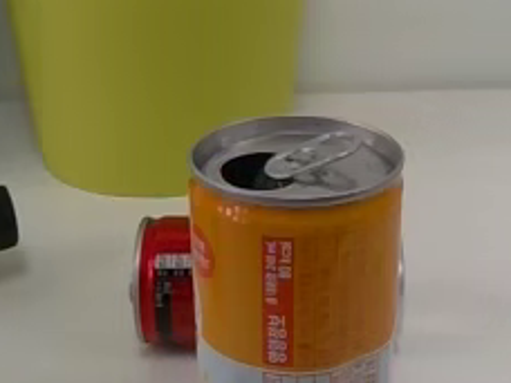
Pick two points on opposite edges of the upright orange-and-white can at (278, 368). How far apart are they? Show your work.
Physical span ≈ 4.7 cm
Edges: (200, 368), (386, 368)
Span in the image = 386 - 200 = 186 px
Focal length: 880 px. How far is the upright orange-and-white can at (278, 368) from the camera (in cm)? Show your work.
Distance from the camera = focal length × physical span / span in the image = 880 × 4.7 / 186 = 22.2 cm
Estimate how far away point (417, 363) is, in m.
0.358
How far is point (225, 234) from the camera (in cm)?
20.1
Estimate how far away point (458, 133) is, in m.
0.594
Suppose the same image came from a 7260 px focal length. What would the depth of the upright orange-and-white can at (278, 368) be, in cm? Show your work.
Distance from the camera = focal length × physical span / span in the image = 7260 × 4.7 / 186 = 183.5 cm
